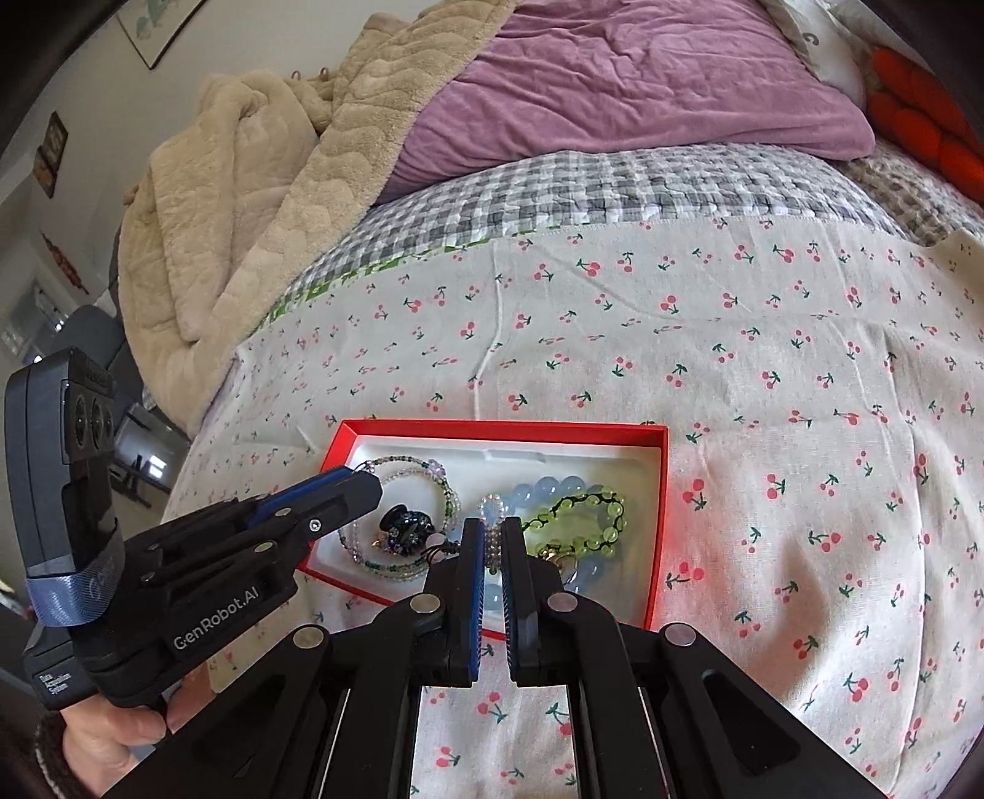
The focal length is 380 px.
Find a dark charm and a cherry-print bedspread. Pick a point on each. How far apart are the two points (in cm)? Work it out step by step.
Dark charm: at (404, 531), depth ≈ 17.0 cm
Cherry-print bedspread: at (807, 359), depth ≈ 16.6 cm
Gap across the image ≈ 24.5 cm
Depth gap = 17.0 − 16.6 = 0.4 cm
Distance = √(gap across the image² + depth gap²) = √(24.5² + 0.4²) = 24.5 cm
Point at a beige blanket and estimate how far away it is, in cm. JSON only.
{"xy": [244, 198], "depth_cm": 52.2}
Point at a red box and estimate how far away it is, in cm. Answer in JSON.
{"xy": [534, 442], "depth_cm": 17.6}
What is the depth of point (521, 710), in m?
0.14
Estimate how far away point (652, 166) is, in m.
0.29
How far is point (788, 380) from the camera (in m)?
0.17
